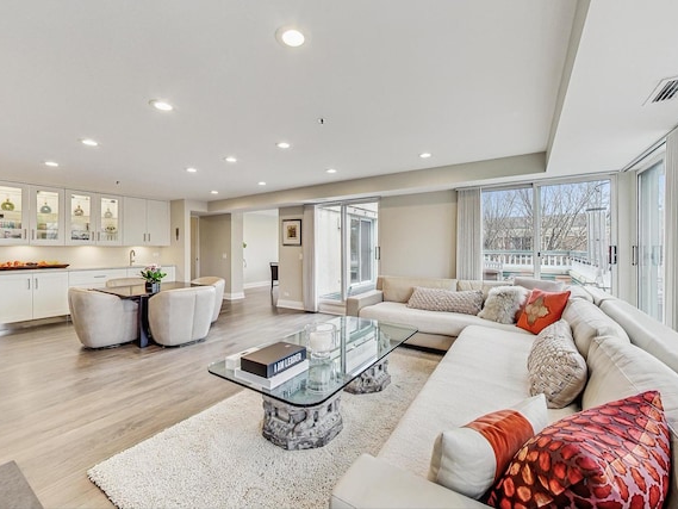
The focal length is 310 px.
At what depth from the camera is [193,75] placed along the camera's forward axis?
202 cm

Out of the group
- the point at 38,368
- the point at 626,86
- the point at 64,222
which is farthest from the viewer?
the point at 64,222

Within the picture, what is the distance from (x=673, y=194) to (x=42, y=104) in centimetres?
492

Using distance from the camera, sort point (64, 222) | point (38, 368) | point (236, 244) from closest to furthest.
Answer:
point (38, 368) < point (64, 222) < point (236, 244)

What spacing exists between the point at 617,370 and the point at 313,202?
5065 mm

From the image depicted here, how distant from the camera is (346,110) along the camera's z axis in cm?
256

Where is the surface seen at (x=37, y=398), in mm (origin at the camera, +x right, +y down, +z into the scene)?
(-2590, 1236, 2573)

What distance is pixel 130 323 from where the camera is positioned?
4.05m

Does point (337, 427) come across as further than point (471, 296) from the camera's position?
No

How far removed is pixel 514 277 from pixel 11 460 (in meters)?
5.25

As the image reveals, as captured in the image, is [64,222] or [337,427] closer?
[337,427]

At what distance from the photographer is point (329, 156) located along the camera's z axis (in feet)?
12.5

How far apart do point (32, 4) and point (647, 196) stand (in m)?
5.43

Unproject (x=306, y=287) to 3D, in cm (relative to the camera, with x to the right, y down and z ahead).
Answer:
(-67, 68, 627)

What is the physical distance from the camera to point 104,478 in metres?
1.68

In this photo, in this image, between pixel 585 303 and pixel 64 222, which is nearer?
pixel 585 303

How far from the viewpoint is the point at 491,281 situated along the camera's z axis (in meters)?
4.17

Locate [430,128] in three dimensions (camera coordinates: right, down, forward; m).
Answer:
(0.88, -1.21, 2.97)

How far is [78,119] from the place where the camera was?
2.65 metres

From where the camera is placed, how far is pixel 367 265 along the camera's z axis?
22.7 ft

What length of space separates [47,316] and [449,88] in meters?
6.79

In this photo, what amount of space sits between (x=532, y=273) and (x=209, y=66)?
4591 mm

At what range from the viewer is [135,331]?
163 inches
